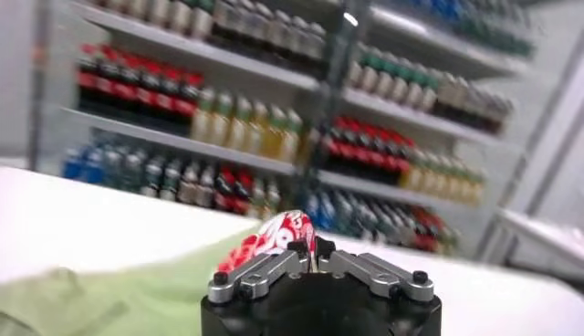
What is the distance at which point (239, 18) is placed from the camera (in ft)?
3.69

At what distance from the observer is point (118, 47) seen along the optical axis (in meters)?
1.33

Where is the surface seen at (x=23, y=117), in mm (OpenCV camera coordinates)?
(-1462, -302, 1622)

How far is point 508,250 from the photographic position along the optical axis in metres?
2.35

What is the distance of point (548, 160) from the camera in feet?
7.31

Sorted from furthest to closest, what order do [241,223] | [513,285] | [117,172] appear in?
[117,172], [513,285], [241,223]

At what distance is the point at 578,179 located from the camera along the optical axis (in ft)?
7.21

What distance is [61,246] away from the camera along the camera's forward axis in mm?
340

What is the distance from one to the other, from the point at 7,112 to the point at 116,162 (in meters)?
1.01

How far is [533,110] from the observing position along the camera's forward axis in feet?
4.47

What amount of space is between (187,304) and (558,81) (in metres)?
1.67

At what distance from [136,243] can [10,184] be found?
210 millimetres

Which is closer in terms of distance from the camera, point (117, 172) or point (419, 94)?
point (117, 172)

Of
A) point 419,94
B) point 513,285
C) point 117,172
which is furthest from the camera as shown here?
point 419,94

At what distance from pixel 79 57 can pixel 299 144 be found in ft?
2.84

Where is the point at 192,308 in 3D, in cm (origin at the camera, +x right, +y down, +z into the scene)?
(-10.5, 14.3, 31.7)

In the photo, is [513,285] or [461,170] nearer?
[513,285]

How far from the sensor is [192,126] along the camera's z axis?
118.6 cm

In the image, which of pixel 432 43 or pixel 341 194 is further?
pixel 341 194

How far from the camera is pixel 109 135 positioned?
135.0 centimetres

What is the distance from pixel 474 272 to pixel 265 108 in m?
0.95

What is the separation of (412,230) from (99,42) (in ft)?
5.34

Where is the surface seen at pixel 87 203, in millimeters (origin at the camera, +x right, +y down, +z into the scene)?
(-299, 44, 436)
